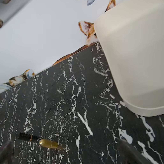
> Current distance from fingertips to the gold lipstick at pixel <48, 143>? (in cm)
approximately 23.9 cm
